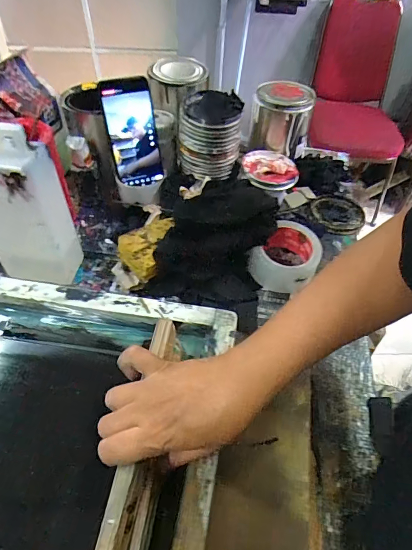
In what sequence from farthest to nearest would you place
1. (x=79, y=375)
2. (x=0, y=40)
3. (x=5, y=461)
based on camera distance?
(x=0, y=40)
(x=79, y=375)
(x=5, y=461)

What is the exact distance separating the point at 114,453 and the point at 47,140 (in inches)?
17.13

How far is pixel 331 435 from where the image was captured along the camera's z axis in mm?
421

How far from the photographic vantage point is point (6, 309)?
51.4 cm

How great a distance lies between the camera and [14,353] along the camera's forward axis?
476mm

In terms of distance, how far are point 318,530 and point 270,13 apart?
1.913 metres

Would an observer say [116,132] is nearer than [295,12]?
Yes

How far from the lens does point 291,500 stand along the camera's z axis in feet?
1.612

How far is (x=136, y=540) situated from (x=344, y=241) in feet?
1.704

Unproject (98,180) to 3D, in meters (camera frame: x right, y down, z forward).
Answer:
(-0.173, -0.152, 0.619)

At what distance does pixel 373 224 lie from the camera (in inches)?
77.36

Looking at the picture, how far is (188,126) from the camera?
2.012 feet

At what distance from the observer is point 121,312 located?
1.617 ft

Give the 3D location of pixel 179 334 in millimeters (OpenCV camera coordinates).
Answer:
(-33, 76, 476)

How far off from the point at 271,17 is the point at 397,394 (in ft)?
5.819

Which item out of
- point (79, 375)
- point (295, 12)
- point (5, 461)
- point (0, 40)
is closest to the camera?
point (5, 461)

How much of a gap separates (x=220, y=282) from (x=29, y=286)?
266 millimetres

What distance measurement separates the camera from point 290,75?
7.804 feet

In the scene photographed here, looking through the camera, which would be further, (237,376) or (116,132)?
(116,132)

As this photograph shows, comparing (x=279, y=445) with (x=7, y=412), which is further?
(x=279, y=445)

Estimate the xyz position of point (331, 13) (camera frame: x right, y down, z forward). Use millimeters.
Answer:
(602, -1248, 1810)

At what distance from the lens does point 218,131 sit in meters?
0.605

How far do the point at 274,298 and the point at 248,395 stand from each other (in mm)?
247
